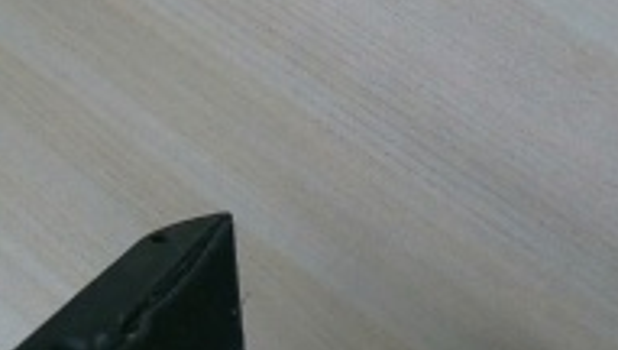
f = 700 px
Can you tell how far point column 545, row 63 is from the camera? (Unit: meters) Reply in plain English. I'd estimate 0.157 m.
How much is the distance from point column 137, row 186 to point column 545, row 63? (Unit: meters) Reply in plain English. I get 0.096 m.
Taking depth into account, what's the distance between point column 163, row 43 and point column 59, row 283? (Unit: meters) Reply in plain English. That's roughly 0.059 m.
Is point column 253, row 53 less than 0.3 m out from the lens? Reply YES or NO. YES
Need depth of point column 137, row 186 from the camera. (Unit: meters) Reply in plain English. About 0.167 m from the camera.
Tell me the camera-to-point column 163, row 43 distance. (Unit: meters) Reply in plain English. Around 0.177 m.
